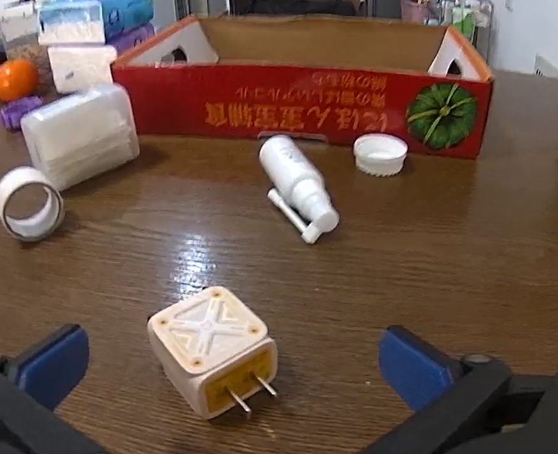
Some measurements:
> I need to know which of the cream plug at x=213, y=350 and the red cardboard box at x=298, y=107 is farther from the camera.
the red cardboard box
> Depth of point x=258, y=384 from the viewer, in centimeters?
19.8 cm
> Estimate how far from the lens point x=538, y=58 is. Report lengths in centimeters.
135.1 cm
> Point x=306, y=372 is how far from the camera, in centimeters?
21.3 cm
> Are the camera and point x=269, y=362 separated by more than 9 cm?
yes
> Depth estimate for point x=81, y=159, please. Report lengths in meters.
0.344 m
